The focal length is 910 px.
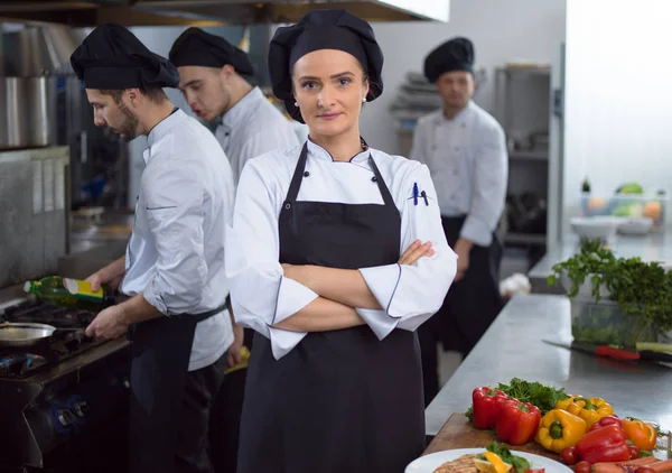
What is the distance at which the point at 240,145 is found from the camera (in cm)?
322

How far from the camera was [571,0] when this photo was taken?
4891 mm

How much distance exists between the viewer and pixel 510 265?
22.4 ft

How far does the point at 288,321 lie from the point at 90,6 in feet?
6.00

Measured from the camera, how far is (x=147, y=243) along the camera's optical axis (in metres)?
2.51

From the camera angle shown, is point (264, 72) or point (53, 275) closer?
point (53, 275)

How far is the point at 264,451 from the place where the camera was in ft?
6.24

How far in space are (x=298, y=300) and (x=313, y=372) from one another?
165 millimetres

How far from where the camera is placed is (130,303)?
8.07ft

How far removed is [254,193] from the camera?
1.90 m

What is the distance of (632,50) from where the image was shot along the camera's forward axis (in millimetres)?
4848

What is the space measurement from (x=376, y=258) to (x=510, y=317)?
1506 mm

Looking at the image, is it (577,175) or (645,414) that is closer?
(645,414)

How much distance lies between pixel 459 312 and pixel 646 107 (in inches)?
63.1

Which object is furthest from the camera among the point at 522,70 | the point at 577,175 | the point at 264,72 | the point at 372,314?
the point at 522,70

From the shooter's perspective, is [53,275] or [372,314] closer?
[372,314]

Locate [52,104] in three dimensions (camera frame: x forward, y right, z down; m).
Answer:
(3.33, -1.04, -0.48)

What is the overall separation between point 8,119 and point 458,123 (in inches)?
89.8

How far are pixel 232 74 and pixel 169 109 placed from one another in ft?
2.28

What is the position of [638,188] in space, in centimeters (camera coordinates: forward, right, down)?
(496, 165, -26)

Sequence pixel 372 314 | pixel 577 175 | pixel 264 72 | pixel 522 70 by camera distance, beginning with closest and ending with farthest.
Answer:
pixel 372 314 < pixel 264 72 < pixel 577 175 < pixel 522 70

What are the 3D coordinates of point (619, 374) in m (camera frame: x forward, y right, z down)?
(2.54, 0.79, 0.39)

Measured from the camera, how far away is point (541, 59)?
23.1 ft
